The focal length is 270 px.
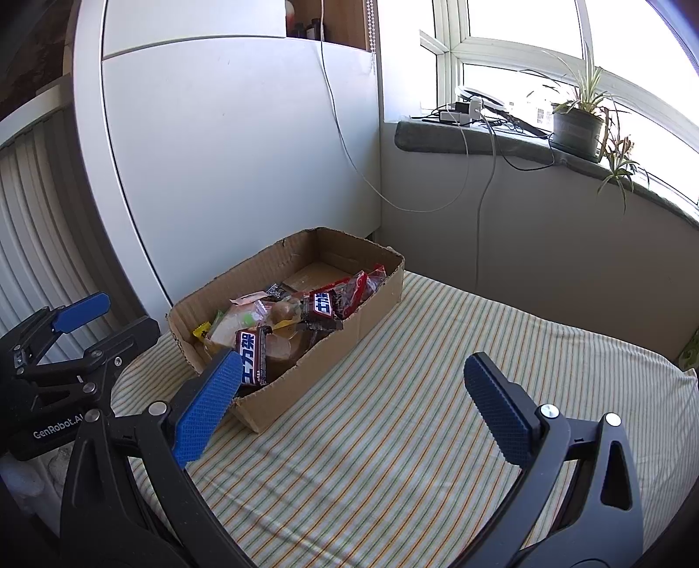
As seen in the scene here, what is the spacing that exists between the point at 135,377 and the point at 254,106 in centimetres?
42.6

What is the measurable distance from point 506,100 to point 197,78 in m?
1.302

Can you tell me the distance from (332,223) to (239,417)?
1.601 ft

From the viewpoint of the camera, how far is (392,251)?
0.332m

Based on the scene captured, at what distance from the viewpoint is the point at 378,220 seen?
792 millimetres

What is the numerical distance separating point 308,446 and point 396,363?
0.417ft

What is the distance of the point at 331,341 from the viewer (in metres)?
0.238

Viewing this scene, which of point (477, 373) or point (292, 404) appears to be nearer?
point (477, 373)

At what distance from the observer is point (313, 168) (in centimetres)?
50.3

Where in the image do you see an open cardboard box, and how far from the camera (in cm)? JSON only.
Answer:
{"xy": [375, 306], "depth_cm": 28.9}

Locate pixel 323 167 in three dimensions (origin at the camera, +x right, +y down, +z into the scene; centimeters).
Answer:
(-5.7, -22.4, 52.4)

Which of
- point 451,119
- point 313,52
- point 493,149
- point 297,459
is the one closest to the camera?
point 297,459

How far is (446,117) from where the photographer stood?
606mm

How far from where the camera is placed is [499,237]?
1.946 feet

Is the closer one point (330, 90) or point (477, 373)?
point (477, 373)

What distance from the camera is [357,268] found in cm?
39.0

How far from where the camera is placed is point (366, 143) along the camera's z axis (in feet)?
2.032

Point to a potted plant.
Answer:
(577, 122)

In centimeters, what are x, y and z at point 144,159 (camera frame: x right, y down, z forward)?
(-25.3, -14.4, 23.6)
